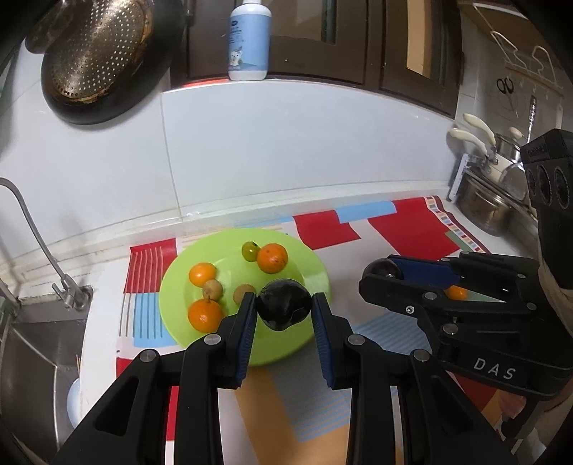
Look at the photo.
<question>What's the distance from my viewpoint to point (322, 333)? Use millimetres. Roughly is fine. Number only.</question>
<answer>92</answer>
<question>Give the depth of point (162, 215) relative to the camera. Use millimetres. Roughly is fine. Number only.</question>
<answer>316</answer>
<question>Quick check: how far is point (165, 362) from point (251, 373)? Use millimetres. Roughly is fine. Number only.</question>
<answer>153</answer>
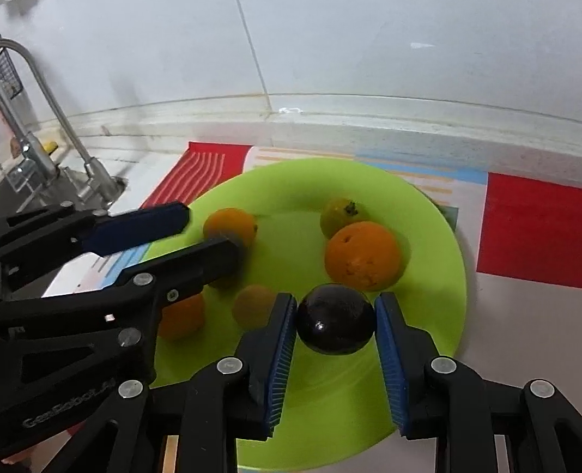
<question>What's the distance from my viewpoint to point (411, 93)? Use millimetres. Roughly is fine. Number only.</question>
<answer>210</answer>
<question>Give the depth of point (445, 231) relative to the camera. Use millimetres. Roughly is fine. Number only.</question>
<answer>180</answer>
<question>Quick check: how far is point (445, 231) from point (431, 198)? Use millimetres. Roughly is fine. Number only.</question>
<answer>41</answer>
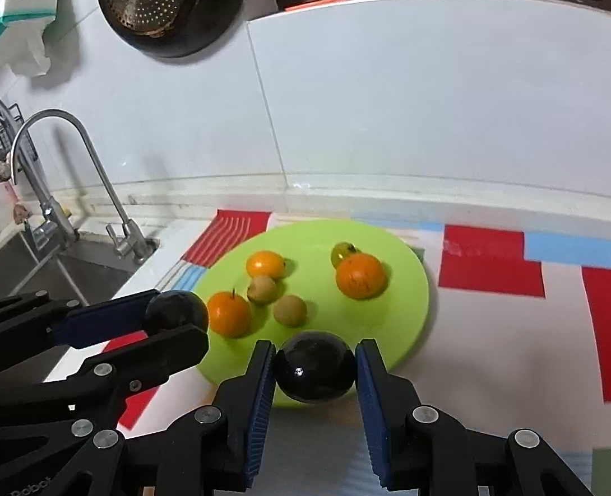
<question>What's the distance from my viewpoint to point (112, 434)? Use millimetres. Roughly is fine. Number only.</question>
<answer>63</answer>
<question>Give the depth of point (546, 311) relative to the camera. Use millimetres. Roughly is fine. Number only.</question>
<answer>239</answer>
<question>Quick check: how far is point (521, 32) from point (397, 69)? Use millimetres. Roughly is fine. Number only.</question>
<answer>121</answer>
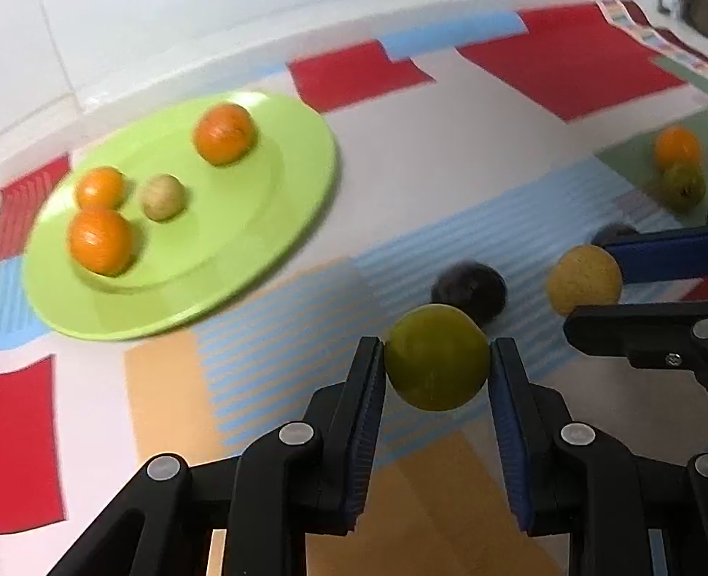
<question>What's the distance from my viewpoint to point (572, 263)? Use millimetres. Roughly is fine. Number only.</question>
<answer>135</answer>
<question>Give the depth of point (189, 384) relative to the camera. Use millimetres. Roughly is fine. Number only.</question>
<answer>187</answer>
<question>Quick check: how far is point (496, 277) from point (189, 384)? Use millimetres. Roughly is fine. Number only.</question>
<answer>139</answer>
